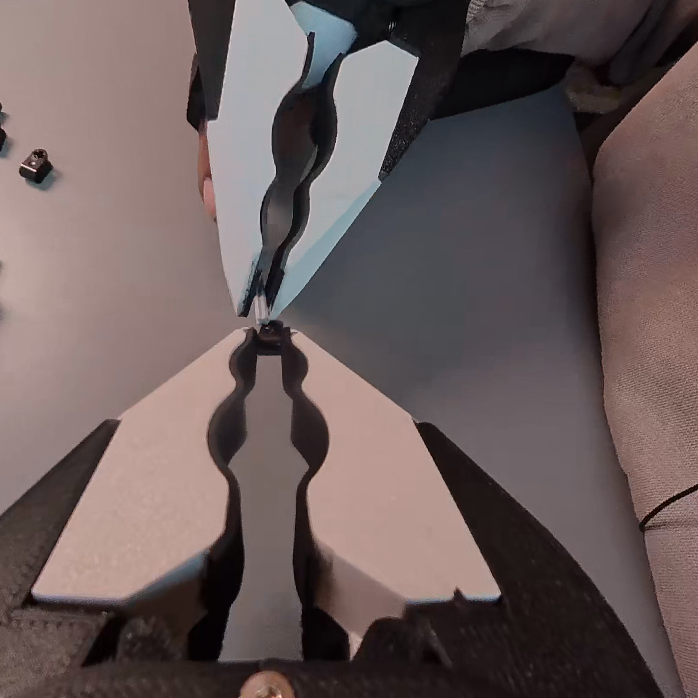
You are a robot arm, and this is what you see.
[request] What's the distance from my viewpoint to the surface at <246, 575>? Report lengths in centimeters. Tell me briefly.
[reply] I'd estimate 15.9 cm.
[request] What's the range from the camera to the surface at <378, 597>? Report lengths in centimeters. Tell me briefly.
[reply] 6.5 cm, roughly.
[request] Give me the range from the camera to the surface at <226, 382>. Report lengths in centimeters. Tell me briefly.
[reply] Close to 10.3 cm.
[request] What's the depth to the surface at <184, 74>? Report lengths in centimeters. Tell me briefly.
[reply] Its depth is about 26.5 cm.
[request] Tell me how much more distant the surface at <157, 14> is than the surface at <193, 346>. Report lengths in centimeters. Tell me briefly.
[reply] Around 8.9 cm deeper.
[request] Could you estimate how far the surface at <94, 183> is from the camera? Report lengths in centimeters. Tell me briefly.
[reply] The surface at <94, 183> sits about 21.5 cm away.
